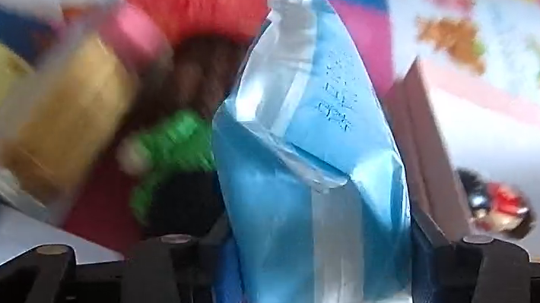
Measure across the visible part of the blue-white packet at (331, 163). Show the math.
True size ~ 3.7 cm
Endpoints: (222, 189), (396, 149)
Size in pixels = sqrt((396 - 222)**2 + (189 - 149)**2) = 179 px
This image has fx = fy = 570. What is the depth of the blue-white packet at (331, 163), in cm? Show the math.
Depth = focal length * true size / size in pixels = 570 * 3.7 / 179 = 11.8 cm
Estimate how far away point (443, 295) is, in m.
0.10
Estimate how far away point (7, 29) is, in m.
0.27
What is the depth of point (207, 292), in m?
0.10
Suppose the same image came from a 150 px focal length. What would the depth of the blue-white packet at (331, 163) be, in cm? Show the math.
Depth = focal length * true size / size in pixels = 150 * 3.7 / 179 = 3.1 cm
